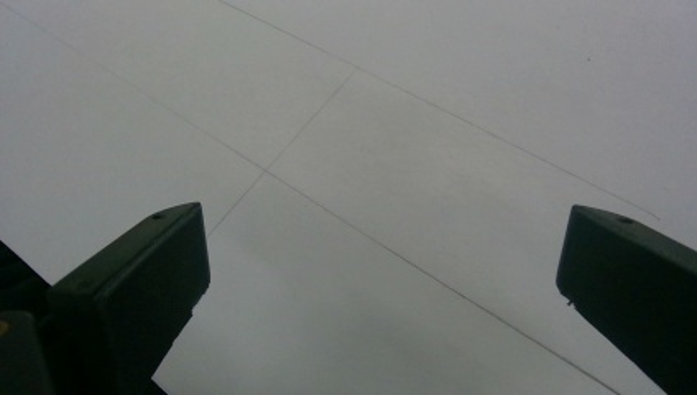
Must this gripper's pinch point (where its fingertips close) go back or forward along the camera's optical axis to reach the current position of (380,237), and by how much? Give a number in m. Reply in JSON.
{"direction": "forward", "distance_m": 0.073}

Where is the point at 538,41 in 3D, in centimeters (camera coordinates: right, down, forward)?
(12.9, -10.5, 24.1)

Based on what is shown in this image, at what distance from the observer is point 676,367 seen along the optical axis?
0.064 m

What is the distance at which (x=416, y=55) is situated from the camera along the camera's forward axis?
0.238 metres

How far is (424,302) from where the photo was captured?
17.2 cm

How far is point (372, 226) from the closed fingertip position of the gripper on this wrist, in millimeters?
76

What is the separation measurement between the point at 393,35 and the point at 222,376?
0.228 meters

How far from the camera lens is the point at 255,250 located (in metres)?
0.183

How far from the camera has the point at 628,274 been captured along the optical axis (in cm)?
7.1

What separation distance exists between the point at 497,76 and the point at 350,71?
0.094 m

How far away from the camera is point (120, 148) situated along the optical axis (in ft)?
0.691

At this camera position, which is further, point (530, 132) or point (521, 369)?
point (530, 132)

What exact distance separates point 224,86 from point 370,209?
126mm

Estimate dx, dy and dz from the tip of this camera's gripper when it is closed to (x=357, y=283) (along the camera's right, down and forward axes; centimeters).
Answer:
(-0.4, 3.6, 6.3)

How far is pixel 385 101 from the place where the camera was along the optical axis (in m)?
0.222

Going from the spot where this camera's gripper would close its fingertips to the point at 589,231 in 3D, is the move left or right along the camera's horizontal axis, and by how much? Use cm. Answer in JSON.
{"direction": "right", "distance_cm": 4.6}

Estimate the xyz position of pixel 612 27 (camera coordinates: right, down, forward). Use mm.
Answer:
(183, -117, 245)

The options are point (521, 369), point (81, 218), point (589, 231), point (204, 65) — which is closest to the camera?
point (589, 231)

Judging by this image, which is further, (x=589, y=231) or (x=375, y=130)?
(x=375, y=130)

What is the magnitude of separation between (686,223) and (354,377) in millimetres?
188

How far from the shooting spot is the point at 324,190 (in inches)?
7.76

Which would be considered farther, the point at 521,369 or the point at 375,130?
the point at 375,130

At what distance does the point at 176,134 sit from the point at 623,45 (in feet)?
0.973

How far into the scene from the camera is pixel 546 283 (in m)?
0.174

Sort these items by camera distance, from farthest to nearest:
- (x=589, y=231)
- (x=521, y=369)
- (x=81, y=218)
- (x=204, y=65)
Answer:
(x=204, y=65), (x=81, y=218), (x=521, y=369), (x=589, y=231)

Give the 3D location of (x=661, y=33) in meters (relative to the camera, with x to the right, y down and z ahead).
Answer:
(0.213, -0.111, 0.242)

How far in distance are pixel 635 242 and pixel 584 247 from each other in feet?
0.042
